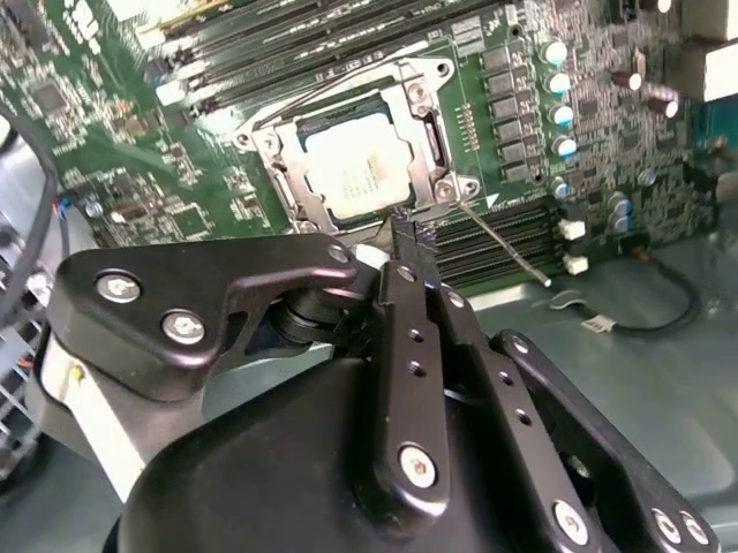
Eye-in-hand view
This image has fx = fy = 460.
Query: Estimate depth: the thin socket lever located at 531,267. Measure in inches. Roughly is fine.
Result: 9 in.
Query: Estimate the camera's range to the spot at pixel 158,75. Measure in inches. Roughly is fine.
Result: 8 in.
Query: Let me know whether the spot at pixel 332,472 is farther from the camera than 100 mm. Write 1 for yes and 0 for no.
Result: 0
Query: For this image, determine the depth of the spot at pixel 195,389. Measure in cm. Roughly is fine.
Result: 7 cm.
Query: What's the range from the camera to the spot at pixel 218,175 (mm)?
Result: 220 mm.
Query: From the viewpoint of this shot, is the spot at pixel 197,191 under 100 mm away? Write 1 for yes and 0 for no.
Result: 0
